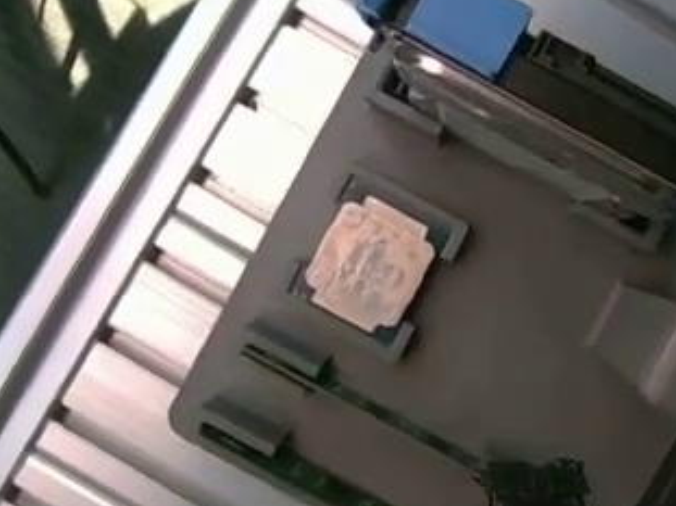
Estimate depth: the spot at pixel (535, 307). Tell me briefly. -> Somewhere near 0.354 metres.
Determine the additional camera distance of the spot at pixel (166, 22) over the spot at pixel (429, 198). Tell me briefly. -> Around 0.861 metres, I think.
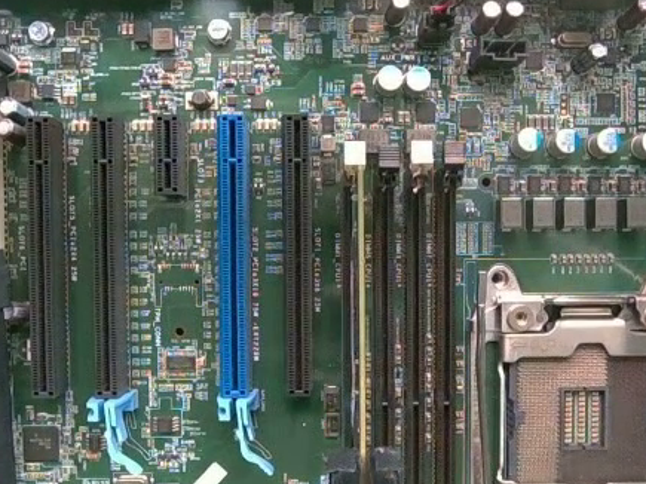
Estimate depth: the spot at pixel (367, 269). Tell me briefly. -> Somewhere near 0.192 metres.
